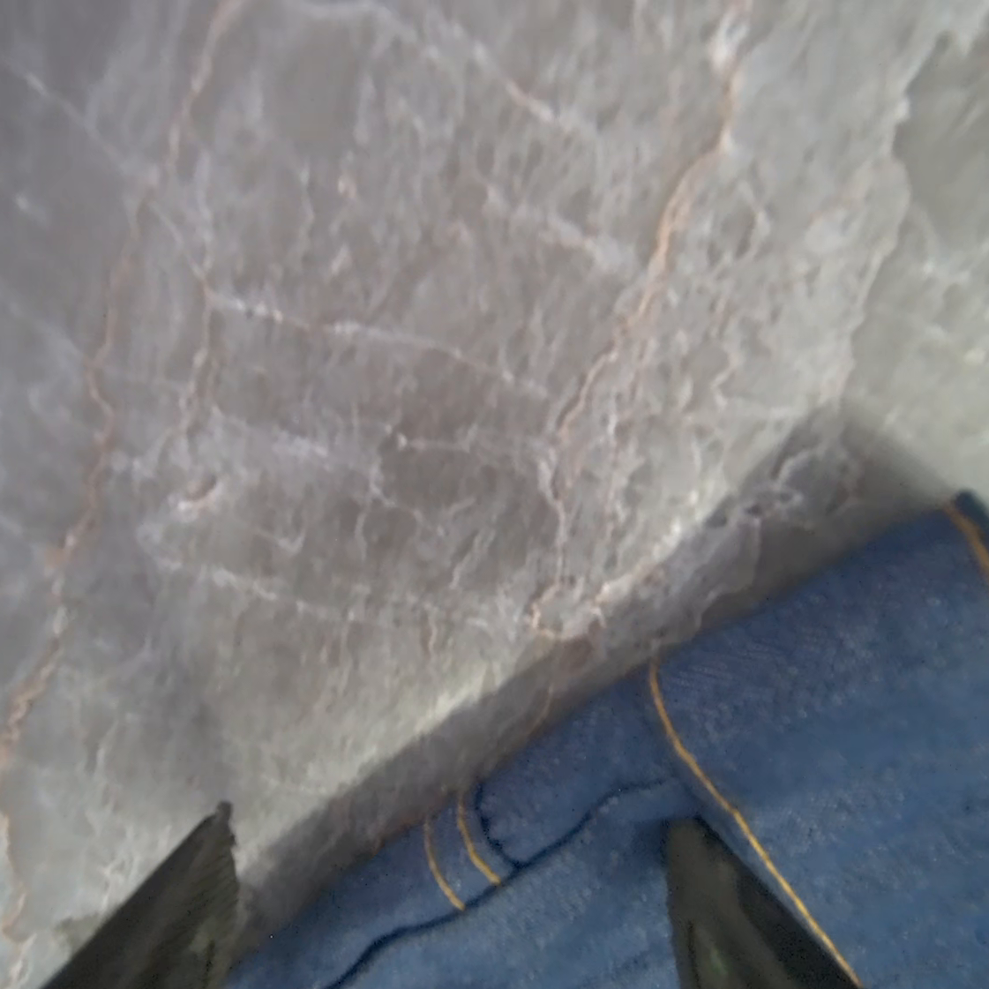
**Question:** Do the fingers need to come up or go down in the wrist cam's view to aim at the denim?
**Answer:** up

**Question:** What's the sideways correction so the jaws line up with the denim (centimeters)? A rough figure will do.
**Answer:** right by 7 cm

**Question:** Along the viewing direction, how far away is the denim (centimeters)? A rough figure will do.
**Answer:** 8 cm

